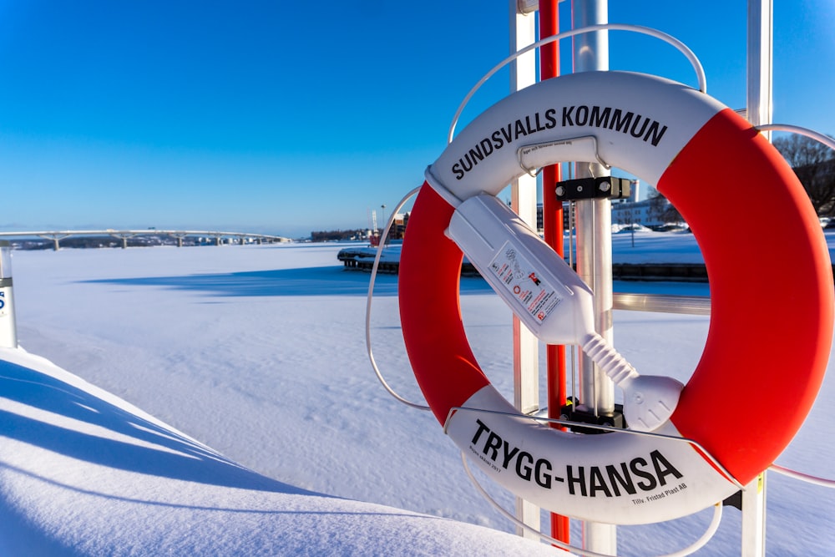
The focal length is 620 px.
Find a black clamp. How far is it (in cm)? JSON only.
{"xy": [594, 189], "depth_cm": 105.1}
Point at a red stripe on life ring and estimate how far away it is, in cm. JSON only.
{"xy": [436, 308], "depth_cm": 115.4}
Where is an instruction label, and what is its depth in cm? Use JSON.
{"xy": [524, 282], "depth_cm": 94.9}
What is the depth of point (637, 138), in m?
0.91
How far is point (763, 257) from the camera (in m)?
0.80
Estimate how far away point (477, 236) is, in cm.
102.1
